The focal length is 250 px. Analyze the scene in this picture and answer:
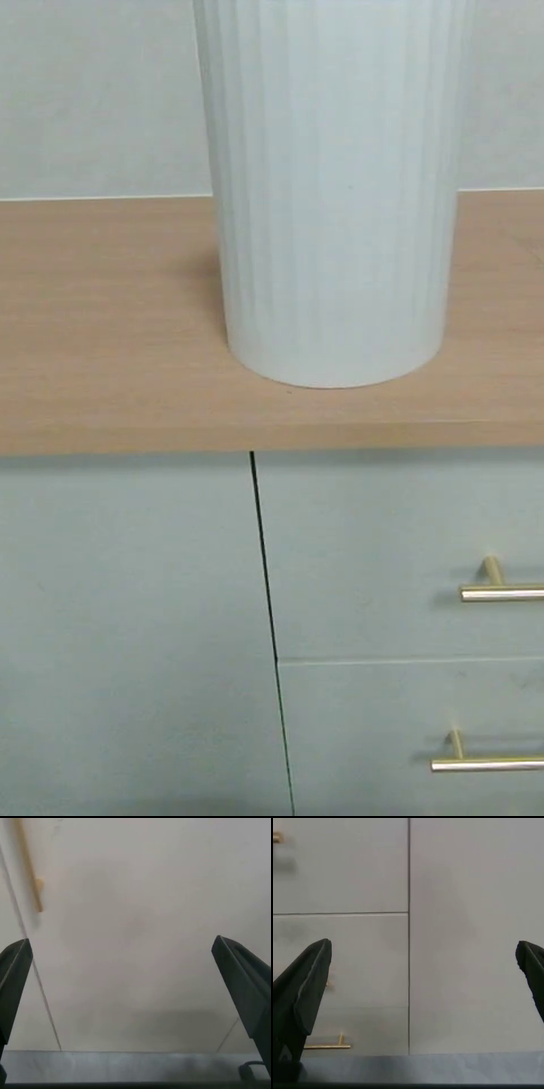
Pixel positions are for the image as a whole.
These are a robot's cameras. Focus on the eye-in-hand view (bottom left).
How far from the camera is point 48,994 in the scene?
456mm

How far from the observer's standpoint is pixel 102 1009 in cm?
50.8

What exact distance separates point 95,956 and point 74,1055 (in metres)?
0.50

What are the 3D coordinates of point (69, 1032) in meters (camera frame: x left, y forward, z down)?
(0.161, 0.576, 0.193)

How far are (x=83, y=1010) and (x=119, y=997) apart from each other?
89 millimetres

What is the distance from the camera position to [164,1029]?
0.59 meters

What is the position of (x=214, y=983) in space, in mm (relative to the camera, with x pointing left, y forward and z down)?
(-144, 471, 55)

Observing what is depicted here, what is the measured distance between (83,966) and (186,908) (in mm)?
188

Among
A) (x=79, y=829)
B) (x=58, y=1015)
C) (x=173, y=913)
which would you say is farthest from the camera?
(x=58, y=1015)

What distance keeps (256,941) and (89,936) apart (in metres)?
0.26

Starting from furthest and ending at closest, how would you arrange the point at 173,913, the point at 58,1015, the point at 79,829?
the point at 58,1015
the point at 173,913
the point at 79,829

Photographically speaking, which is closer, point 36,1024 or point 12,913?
point 12,913

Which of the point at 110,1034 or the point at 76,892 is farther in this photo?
the point at 110,1034

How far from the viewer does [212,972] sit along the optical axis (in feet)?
1.47

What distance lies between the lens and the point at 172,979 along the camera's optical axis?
1.485 feet

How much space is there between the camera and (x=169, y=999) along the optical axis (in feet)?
1.64

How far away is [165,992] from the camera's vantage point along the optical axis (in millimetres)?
480

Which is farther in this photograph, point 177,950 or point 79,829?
point 177,950

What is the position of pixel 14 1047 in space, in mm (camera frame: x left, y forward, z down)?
(322, 613, 251)

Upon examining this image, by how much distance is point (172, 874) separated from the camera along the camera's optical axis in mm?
304

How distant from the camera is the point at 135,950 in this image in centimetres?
39.2

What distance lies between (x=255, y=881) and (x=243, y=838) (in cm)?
6.3

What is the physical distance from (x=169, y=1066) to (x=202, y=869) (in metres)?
0.63
